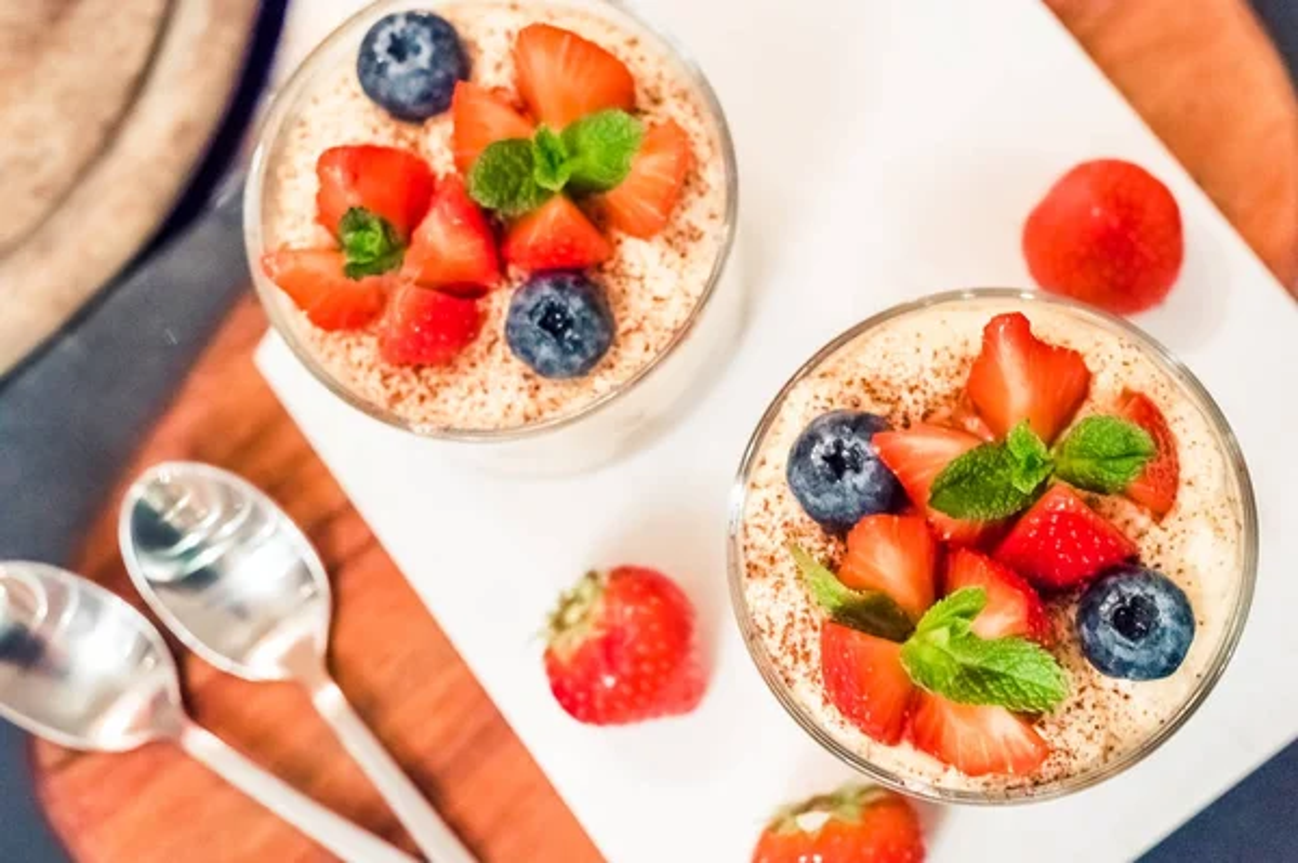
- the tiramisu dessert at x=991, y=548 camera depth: 34 cm
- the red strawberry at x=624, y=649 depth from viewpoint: 38 cm
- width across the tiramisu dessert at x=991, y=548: 8 cm
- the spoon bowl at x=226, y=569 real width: 3 cm
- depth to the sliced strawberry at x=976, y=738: 34 cm
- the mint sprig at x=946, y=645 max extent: 5 cm
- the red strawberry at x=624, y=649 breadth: 3 cm
